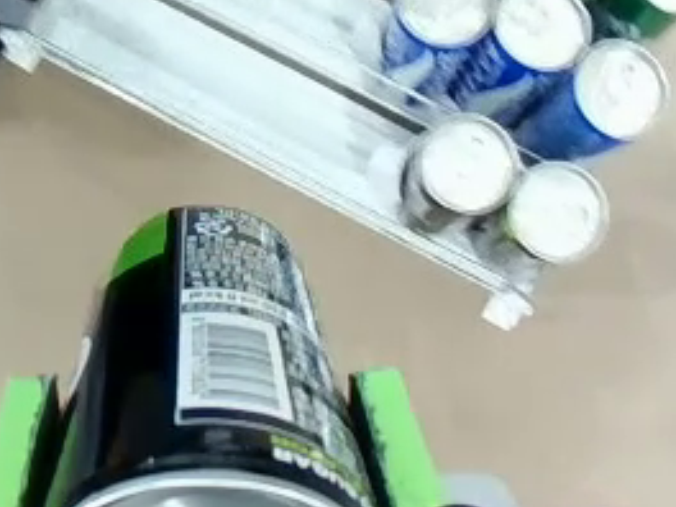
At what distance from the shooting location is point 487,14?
1.519 ft

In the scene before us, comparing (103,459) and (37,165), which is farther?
(37,165)

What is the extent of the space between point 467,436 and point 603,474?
0.098m

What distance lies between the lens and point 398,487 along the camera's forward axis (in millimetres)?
124

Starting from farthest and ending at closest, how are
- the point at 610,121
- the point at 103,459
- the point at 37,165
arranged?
the point at 37,165 → the point at 610,121 → the point at 103,459

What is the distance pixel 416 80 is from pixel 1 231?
0.284 metres

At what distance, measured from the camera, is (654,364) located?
593mm

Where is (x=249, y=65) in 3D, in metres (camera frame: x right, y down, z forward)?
(-0.057, -0.123, 0.590)

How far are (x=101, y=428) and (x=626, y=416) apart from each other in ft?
1.725

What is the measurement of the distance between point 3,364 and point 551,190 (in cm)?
35.6

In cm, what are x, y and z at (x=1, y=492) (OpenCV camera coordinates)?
(-4.4, 3.3, 11.4)

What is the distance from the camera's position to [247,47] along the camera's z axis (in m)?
0.594

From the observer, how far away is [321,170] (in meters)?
0.586

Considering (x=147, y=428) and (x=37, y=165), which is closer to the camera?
(x=147, y=428)

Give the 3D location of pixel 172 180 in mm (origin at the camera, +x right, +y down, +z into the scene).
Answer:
(-106, -47, 586)

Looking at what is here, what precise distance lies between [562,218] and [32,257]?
33.2 cm

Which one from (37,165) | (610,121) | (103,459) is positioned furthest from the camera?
(37,165)

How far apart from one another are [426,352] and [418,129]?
143 millimetres

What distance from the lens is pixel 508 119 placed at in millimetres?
570

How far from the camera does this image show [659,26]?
49.3cm

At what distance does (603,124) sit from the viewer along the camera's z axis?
1.503 ft

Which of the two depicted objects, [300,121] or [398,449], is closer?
[398,449]

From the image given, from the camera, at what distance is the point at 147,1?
592 millimetres
